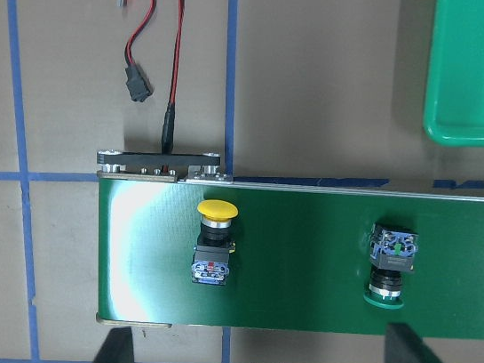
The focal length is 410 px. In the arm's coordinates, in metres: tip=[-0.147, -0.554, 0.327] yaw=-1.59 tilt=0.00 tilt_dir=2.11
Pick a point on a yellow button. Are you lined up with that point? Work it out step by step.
Yellow button: pixel (216, 210)
Going straight down, the gripper lands at: (238, 215)
Gap right in the image ≈ -0.022 m
Gap up in the image ≈ 0.006 m
Image right, in the arm's axes = (cos(yaw), sin(yaw)) = (cos(-1.59), sin(-1.59)) = (-0.019, -1.000)
Image up, in the arm's axes = (-sin(yaw), cos(yaw)) = (1.000, -0.019)
Move = gap right × image right + gap up × image up = -0.022 × (-0.019, -1.000) + 0.006 × (1.000, -0.019) = (0.006, 0.022) m
Target = tip + move = (-0.147, -0.554) + (0.006, 0.022) = (-0.141, -0.532) m
Length of the move = √(0.006² + 0.022²) = 0.023 m
Lined up (within 0.02 m)? 0.023 ≥ 0.02, so no
